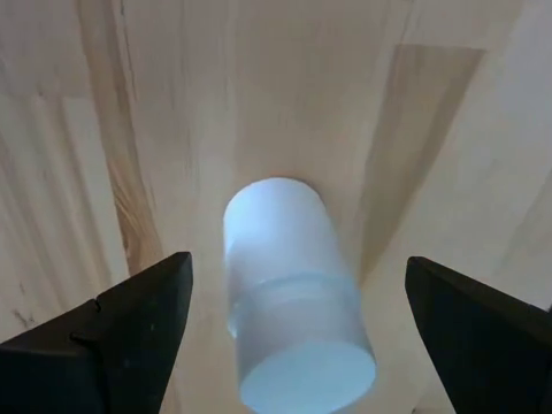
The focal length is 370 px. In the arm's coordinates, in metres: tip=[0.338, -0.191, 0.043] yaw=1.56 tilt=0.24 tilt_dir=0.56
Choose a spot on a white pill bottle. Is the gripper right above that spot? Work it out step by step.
White pill bottle: pixel (292, 286)
Spot straight below the gripper: (306, 275)
Gap right in the image ~ -0.005 m
Gap up in the image ~ 0.001 m
Image right, in the arm's axes = (cos(yaw), sin(yaw)) = (cos(1.56), sin(1.56)) = (0.011, 1.000)
Image up, in the arm's axes = (-sin(yaw), cos(yaw)) = (-1.000, 0.011)
Move = gap right * image right + gap up * image up = -0.005 * (0.011, 1.000) + 0.001 * (-1.000, 0.011) = (-0.001, -0.005) m
New position = tip + move = (0.338, -0.191) + (-0.001, -0.005) = (0.337, -0.196) m
Length of the move = sqrt((-0.001)**2 + (-0.005)**2) = 0.005 m
Lined up (within 0.02 m)? 0.005 < 0.02, so yes
